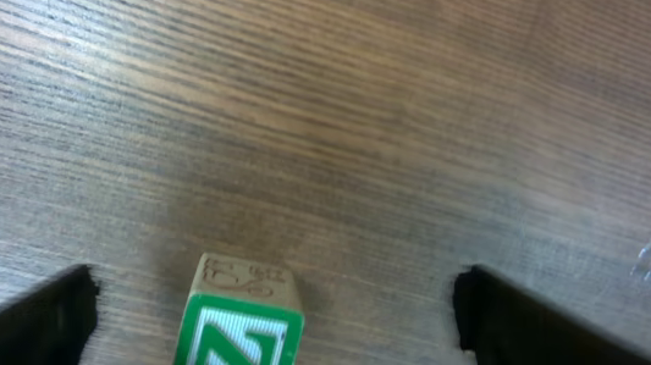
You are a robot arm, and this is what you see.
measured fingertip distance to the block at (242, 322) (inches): 0.5
